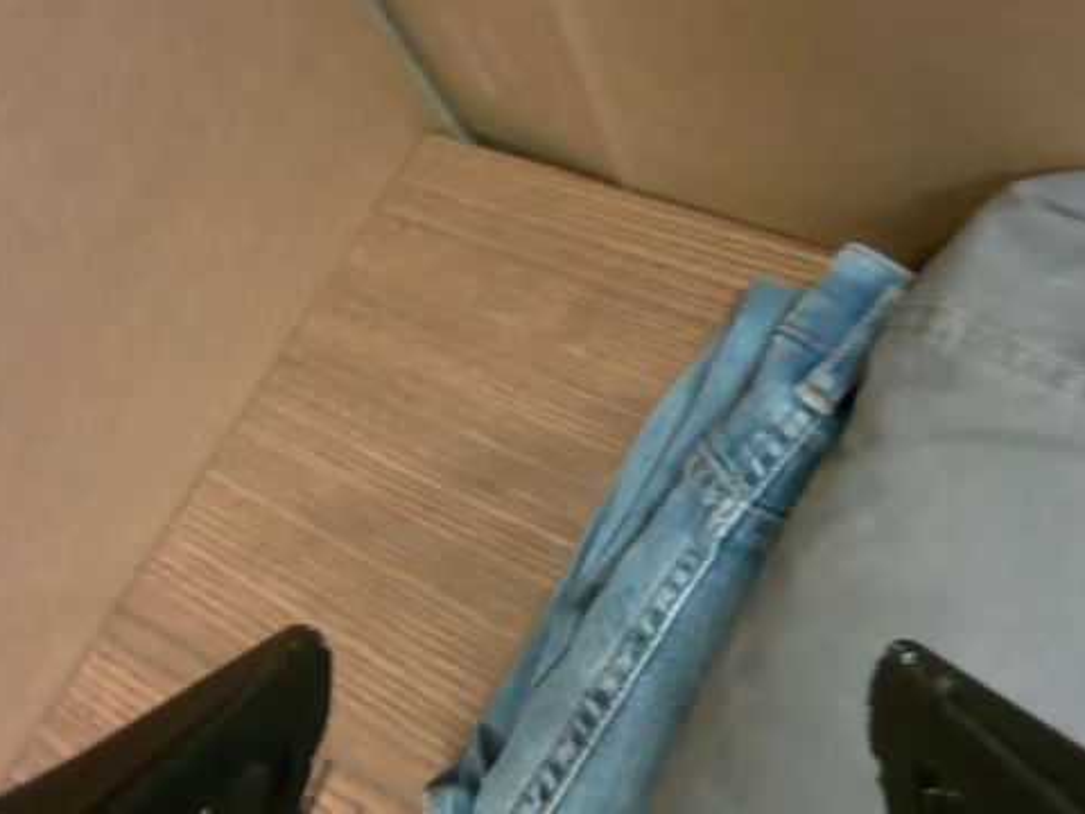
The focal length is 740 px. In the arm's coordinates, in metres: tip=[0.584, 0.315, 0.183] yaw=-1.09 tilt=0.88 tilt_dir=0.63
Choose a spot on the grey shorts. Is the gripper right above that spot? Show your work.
Grey shorts: pixel (1056, 455)
Going straight down, the gripper lands at: (684, 702)
Error right in the image ≈ 0.105 m
Error up in the image ≈ 0.061 m
Image right, in the arm's axes = (cos(yaw), sin(yaw)) = (cos(-1.09), sin(-1.09)) = (0.462, -0.887)
Image up, in the arm's axes = (-sin(yaw), cos(yaw)) = (0.887, 0.462)
Move = error right · image right + error up · image up = 0.105 · (0.462, -0.887) + 0.061 · (0.887, 0.462) = (0.103, -0.065) m
New position = tip + move = (0.584, 0.315) + (0.103, -0.065) = (0.687, 0.250) m
Distance to move = √(0.103² + (-0.065)²) = 0.122 m
Lined up (within 0.02 m)? 0.122 ≥ 0.02, so no
